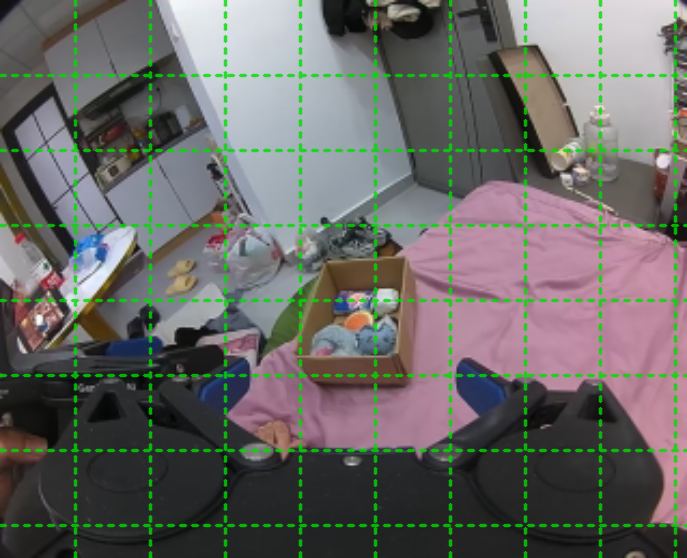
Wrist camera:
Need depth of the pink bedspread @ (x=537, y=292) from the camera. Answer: The pink bedspread @ (x=537, y=292) sits about 50.0 cm away.
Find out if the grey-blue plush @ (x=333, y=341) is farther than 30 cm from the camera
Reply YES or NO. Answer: YES.
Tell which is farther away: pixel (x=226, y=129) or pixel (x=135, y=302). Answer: Pixel (x=135, y=302) is more distant.
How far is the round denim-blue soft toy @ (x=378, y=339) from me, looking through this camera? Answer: The camera is 45.9 cm from the round denim-blue soft toy @ (x=378, y=339).
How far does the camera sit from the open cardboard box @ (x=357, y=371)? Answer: It's about 45.2 cm away.
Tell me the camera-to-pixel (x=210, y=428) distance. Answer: About 6.2 cm from the camera.
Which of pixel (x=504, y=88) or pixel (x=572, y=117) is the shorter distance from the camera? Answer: pixel (x=504, y=88)
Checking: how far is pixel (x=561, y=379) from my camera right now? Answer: Pixel (x=561, y=379) sits about 37.1 cm away.
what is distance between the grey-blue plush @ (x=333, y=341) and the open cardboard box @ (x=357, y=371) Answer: About 6.8 cm.
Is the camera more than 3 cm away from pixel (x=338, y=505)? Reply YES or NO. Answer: YES.
